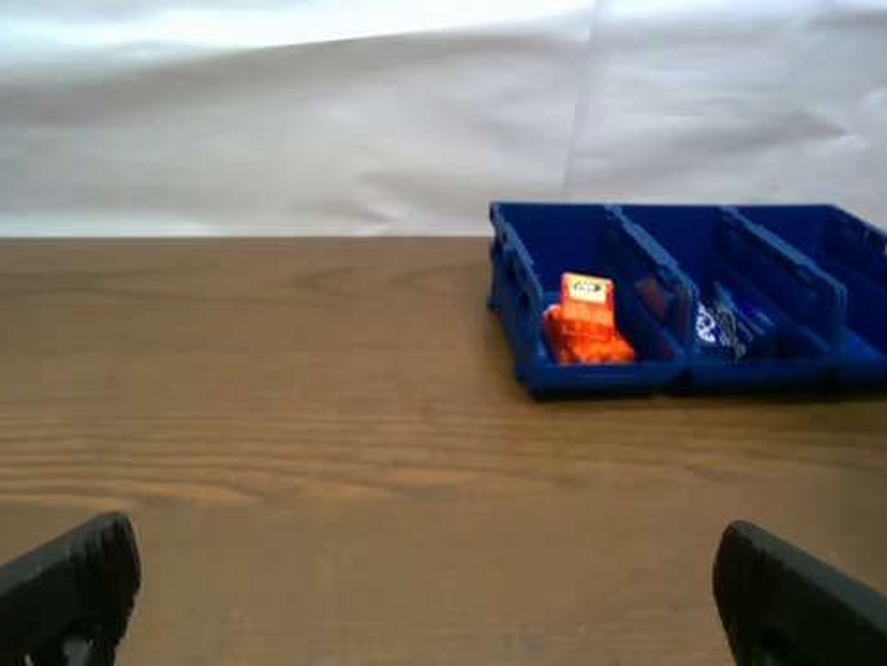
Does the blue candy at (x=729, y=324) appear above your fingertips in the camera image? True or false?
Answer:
true
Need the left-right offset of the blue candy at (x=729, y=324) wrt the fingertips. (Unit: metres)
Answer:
0.205m to the right
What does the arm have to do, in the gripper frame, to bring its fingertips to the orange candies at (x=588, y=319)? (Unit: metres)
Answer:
0.098m to the right / 0.096m down / 0.300m forward
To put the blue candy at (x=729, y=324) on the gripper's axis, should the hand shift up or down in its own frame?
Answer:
down
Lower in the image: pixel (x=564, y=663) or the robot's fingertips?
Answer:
pixel (x=564, y=663)
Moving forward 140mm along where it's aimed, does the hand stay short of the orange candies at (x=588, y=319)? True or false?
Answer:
true
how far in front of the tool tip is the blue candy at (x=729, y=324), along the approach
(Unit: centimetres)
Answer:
32.9cm
